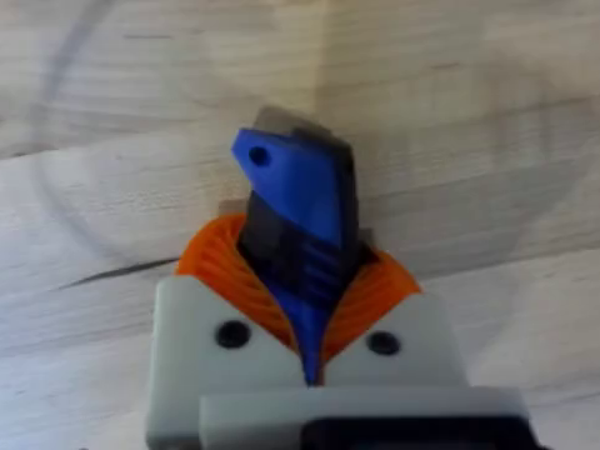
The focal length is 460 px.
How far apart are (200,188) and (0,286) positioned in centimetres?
10.3

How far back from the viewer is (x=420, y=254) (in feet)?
0.690

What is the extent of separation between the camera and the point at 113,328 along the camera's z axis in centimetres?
21.8

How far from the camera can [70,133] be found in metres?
0.182

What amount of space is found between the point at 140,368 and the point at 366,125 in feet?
0.522

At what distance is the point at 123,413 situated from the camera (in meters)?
0.238

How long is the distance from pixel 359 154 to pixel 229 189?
57mm

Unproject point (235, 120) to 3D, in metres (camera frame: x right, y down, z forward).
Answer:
(-0.026, -0.042, 0.183)

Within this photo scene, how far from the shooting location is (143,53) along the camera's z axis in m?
0.171

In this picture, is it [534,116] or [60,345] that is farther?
[60,345]

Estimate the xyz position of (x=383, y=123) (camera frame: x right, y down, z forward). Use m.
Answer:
(0.034, -0.042, 0.186)

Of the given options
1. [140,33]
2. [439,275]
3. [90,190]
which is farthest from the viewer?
[439,275]

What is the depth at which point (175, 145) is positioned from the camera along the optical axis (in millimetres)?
185

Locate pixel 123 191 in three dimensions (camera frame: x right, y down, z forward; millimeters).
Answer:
(-74, -14, 192)

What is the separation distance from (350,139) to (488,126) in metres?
0.057

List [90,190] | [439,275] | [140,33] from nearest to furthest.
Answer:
[140,33], [90,190], [439,275]

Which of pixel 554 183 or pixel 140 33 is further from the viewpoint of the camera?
pixel 554 183

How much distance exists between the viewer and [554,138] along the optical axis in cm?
19.2

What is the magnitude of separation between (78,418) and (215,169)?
15.4 centimetres

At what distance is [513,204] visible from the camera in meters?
0.203

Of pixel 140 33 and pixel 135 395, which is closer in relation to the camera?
pixel 140 33

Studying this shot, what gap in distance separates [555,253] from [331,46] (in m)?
0.141

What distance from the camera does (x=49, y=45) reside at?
0.554ft
